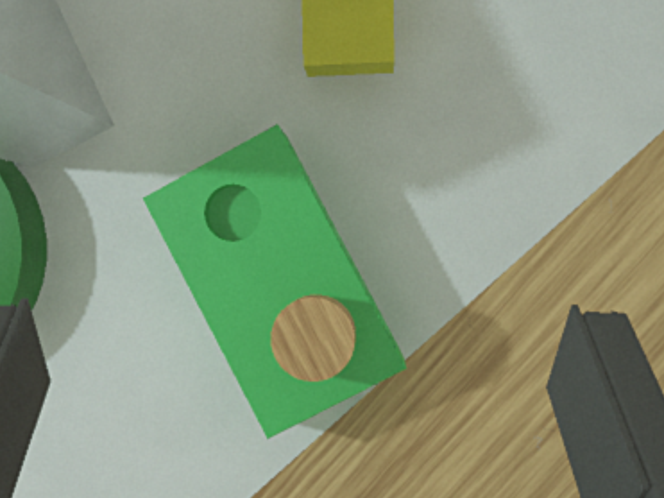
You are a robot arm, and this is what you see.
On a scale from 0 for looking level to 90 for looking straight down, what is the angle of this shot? about 87 deg
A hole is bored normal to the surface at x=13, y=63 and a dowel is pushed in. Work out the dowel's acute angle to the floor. about 0 deg
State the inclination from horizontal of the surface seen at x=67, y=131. about 90 deg
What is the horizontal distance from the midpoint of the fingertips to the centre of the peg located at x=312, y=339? about 0.020 m
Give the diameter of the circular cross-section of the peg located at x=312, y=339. about 0.028 m
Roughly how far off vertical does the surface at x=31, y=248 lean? about 0 deg
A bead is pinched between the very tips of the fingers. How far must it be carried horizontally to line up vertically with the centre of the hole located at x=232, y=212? about 0.048 m
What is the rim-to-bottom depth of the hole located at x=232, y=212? about 0.007 m
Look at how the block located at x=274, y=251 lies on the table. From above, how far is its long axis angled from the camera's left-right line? about 62 deg
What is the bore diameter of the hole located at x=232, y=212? about 0.021 m
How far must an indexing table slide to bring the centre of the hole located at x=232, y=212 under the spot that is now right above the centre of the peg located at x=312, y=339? about 0.053 m
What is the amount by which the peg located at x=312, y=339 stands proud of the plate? about 0.017 m
